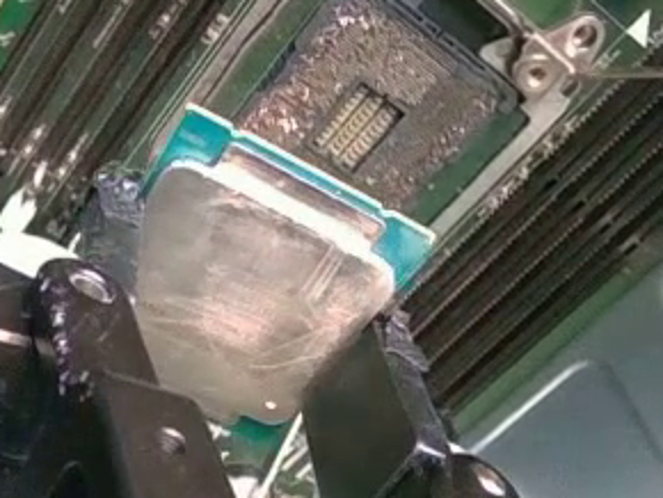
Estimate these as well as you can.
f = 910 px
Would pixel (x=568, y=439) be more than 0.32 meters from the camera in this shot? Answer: No
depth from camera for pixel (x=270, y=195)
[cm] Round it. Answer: About 14 centimeters.
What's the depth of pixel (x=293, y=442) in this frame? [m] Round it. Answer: Depth: 0.28 meters.
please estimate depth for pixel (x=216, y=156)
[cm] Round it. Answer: Somewhere near 14 centimeters.
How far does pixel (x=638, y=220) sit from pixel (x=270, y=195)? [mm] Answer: Approximately 141 millimeters.
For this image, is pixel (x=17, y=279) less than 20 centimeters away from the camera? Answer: Yes
